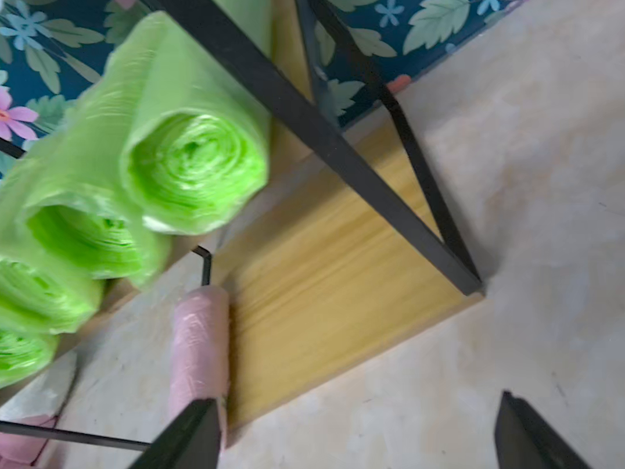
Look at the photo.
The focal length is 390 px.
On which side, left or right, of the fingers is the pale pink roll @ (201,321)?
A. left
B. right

A. left

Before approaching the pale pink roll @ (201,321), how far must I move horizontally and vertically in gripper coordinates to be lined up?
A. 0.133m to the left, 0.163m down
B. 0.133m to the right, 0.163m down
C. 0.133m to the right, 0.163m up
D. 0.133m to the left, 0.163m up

A. 0.133m to the left, 0.163m down

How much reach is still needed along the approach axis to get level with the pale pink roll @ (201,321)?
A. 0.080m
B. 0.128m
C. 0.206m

C. 0.206m

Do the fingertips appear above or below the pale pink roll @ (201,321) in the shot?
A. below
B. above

A. below

